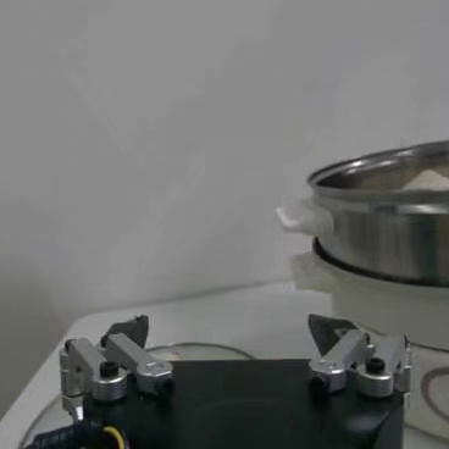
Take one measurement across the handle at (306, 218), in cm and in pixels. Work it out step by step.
Real span: about 4.7 cm
Opposite edges: (281, 224), (331, 214)
Apparent span = sqrt((331 - 281)^2 + (224 - 214)^2) = 51 px
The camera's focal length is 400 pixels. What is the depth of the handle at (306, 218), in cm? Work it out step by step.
Depth = focal length * real span / apparent span = 400 * 4.7 / 51 = 36.9 cm
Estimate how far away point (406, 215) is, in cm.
29.1
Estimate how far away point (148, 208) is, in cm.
71.5
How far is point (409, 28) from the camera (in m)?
0.629
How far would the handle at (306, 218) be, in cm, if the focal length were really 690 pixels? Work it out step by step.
Depth = focal length * real span / apparent span = 690 * 4.7 / 51 = 63.6 cm
